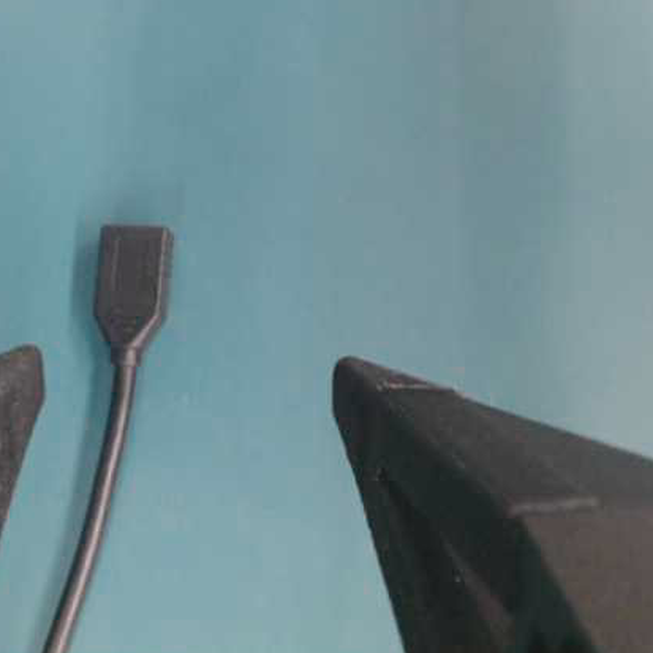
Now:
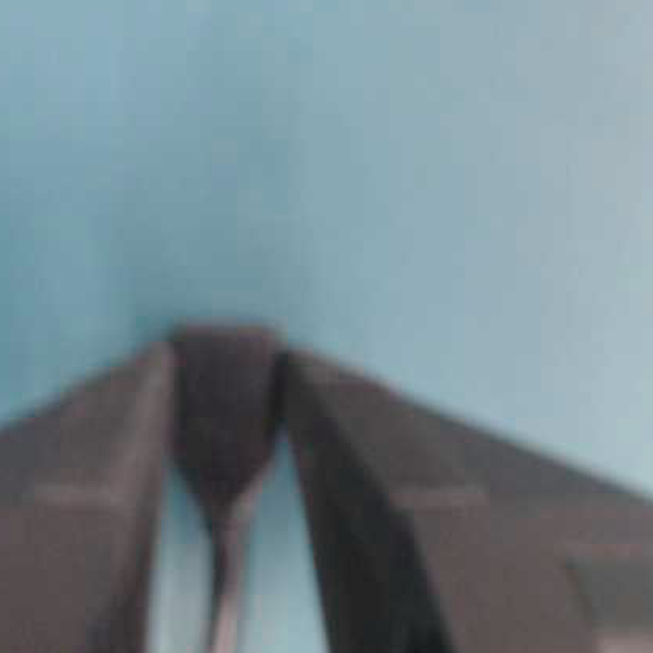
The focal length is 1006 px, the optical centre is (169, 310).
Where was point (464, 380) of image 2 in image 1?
[319, 272]
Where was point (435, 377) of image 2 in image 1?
[302, 268]
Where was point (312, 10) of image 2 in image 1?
[249, 38]
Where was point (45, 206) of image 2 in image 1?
[67, 135]
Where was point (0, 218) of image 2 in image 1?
[37, 139]
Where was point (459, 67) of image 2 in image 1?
[334, 83]
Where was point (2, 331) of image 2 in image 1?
[27, 210]
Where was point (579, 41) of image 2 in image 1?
[406, 77]
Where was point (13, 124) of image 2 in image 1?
[54, 82]
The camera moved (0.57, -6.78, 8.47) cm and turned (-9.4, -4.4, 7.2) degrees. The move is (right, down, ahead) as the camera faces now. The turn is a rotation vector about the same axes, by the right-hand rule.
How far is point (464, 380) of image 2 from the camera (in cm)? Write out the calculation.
In image 1: (319, 272)
Lens distortion: small
With the camera's turn undone = (319, 272) rotated by (9.4, 4.4, -7.2) degrees = (386, 78)
Disparity in y = 78 - 380 = -302 px
Pixels from centre = 78 - 310 = -232 px
Depth = (focal length * move down - pixels from centre * move ahead) / disparity = (1006 * (-6.78) - (-232) * 8.47) / (-302) = (-6820.68 - (-1965.04)) / (-302) = -4855.64 / (-302) = 16.1 cm
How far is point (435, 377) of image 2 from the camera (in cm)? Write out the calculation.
In image 1: (302, 268)
Lens distortion: small
With the camera's turn undone = (302, 268) rotated by (9.4, 4.4, -7.2) degrees = (368, 77)
Disparity in y = 77 - 377 = -300 px
Pixels from centre = 77 - 310 = -233 px
Depth = (focal length * move down - pixels from centre * move ahead) / disparity = (1006 * (-6.78) - (-233) * 8.47) / (-300) = (-6820.68 - (-1973.51)) / (-300) = -4847.17 / (-300) = 16.2 cm
